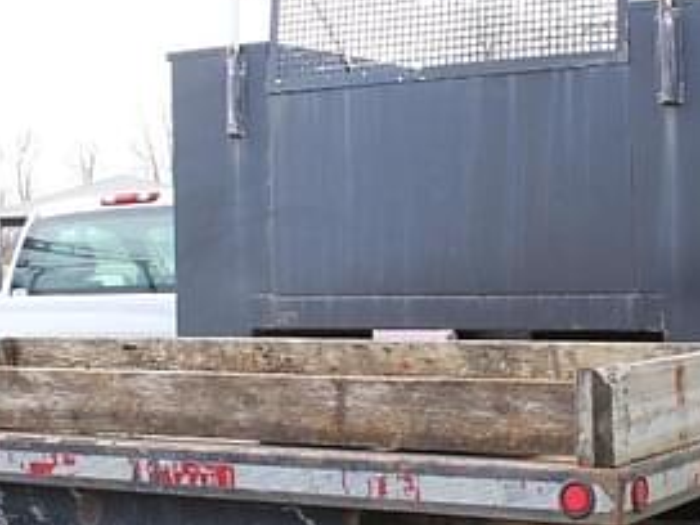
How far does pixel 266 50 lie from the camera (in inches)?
191

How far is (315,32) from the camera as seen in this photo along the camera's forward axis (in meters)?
4.78

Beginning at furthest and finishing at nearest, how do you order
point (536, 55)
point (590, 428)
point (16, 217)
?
point (16, 217) > point (536, 55) > point (590, 428)

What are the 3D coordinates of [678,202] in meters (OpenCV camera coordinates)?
(0.93, -0.17, 4.12)

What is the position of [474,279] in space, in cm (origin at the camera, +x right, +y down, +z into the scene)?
(39, 5, 452)

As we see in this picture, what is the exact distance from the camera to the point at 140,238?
751 cm

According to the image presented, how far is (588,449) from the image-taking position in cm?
270

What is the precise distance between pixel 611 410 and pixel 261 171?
7.85 ft

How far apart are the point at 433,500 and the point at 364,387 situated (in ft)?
1.08

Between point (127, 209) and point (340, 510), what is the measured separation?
15.2ft

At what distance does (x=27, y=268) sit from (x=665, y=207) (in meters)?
4.46

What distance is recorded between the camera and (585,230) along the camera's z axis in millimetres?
4306

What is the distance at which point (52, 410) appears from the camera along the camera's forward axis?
140 inches

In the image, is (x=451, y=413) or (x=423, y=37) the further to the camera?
(x=423, y=37)

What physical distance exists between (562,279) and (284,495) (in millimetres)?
1557

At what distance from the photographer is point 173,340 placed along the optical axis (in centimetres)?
471

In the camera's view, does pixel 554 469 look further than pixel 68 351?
No

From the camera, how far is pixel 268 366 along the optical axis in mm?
4487

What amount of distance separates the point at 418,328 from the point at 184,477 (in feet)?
5.13

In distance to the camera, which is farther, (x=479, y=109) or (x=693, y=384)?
(x=479, y=109)

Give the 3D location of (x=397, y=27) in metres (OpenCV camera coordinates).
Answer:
(0.15, -0.74, 4.65)

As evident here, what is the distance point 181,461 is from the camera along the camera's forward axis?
3.20 metres

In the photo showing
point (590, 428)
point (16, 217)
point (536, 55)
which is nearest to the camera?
point (590, 428)
